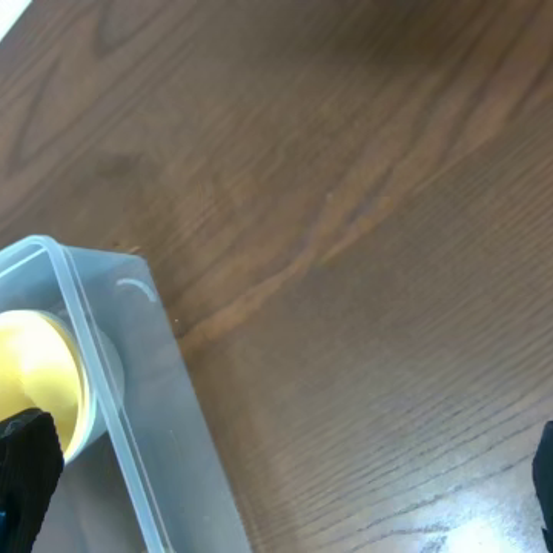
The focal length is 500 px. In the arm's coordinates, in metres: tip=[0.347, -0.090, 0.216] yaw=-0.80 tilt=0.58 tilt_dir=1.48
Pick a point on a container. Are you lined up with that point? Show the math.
Container: at (143, 500)
Spot straight below the gripper: (440, 332)
Gap right in the picture ≈ -0.143 m
Gap up in the picture ≈ -0.088 m
Picture right, in the arm's axes = (cos(yaw), sin(yaw)) = (cos(-0.80), sin(-0.80)) = (0.697, -0.717)
Picture up, in the arm's axes = (-sin(yaw), cos(yaw)) = (0.717, 0.697)
Move = gap right · picture right + gap up · picture up = -0.143 · (0.697, -0.717) + (-0.088) · (0.717, 0.697) = (-0.163, 0.041) m
Target = tip + move = (0.347, -0.090) + (-0.163, 0.041) = (0.184, -0.049) m
Distance to move = √((-0.163)² + 0.041²) = 0.168 m
Lined up (within 0.02 m)? 0.168 ≥ 0.02, so no
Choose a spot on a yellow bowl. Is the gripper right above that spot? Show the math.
Yellow bowl: at (23, 367)
Spot straight below the gripper: (440, 332)
Gap right in the picture ≈ -0.283 m
Gap up in the picture ≈ -0.033 m
Picture right, in the arm's axes = (cos(yaw), sin(yaw)) = (cos(-0.80), sin(-0.80)) = (0.697, -0.717)
Picture up, in the arm's axes = (-sin(yaw), cos(yaw)) = (0.717, 0.697)
Move = gap right · picture right + gap up · picture up = -0.283 · (0.697, -0.717) + (-0.033) · (0.717, 0.697) = (-0.221, 0.180) m
Target = tip + move = (0.347, -0.090) + (-0.221, 0.180) = (0.126, 0.090) m
Distance to move = √((-0.221)² + 0.180²) = 0.285 m
Lined up (within 0.02 m)? 0.285 ≥ 0.02, so no
